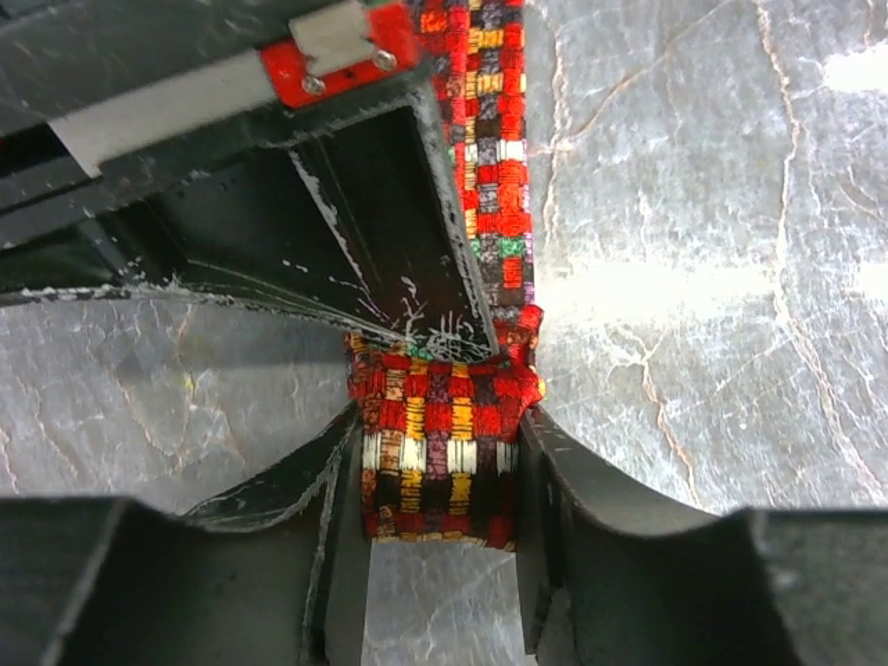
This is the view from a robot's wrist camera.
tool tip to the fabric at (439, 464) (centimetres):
3.6
